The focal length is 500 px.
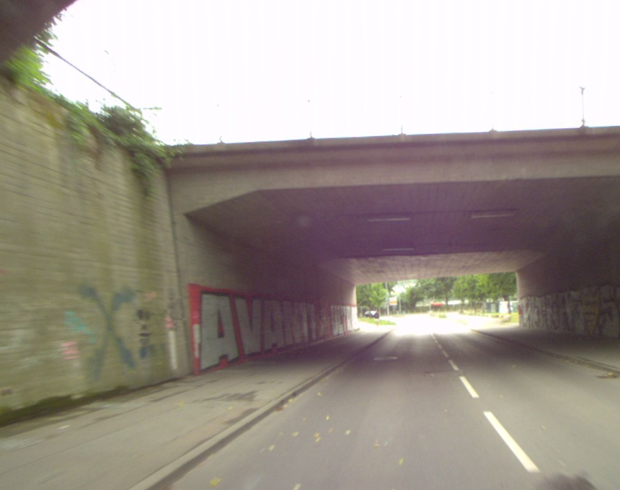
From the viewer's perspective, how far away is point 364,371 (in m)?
15.1

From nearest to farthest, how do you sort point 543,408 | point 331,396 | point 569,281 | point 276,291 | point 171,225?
point 543,408
point 331,396
point 171,225
point 276,291
point 569,281

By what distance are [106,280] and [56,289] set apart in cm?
144

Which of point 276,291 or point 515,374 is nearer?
point 515,374

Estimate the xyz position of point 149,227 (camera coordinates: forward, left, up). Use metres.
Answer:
(12.97, 3.67, 0.33)

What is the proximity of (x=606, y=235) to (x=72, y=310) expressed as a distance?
1848 cm

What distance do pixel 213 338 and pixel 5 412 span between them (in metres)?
7.26

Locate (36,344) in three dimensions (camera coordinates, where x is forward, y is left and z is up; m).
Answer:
(8.80, 4.31, -1.67)

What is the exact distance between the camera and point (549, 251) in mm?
24785

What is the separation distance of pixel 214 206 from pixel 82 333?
519 centimetres

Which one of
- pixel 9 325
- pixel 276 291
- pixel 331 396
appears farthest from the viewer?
pixel 276 291

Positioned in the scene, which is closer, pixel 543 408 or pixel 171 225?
pixel 543 408

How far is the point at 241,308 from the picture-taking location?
17529mm

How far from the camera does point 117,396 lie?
10.4 metres

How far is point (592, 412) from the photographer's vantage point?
7.25 metres

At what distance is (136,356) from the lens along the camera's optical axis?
37.4 ft

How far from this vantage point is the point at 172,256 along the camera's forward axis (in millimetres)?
13862

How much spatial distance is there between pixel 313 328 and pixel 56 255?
19.6 meters

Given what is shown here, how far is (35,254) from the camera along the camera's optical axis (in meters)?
9.24

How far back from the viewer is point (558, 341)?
67.3 feet

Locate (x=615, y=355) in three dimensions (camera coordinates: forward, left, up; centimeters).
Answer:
(1410, -952, -332)

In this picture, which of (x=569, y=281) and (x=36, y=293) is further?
(x=569, y=281)

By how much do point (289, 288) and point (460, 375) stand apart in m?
12.4
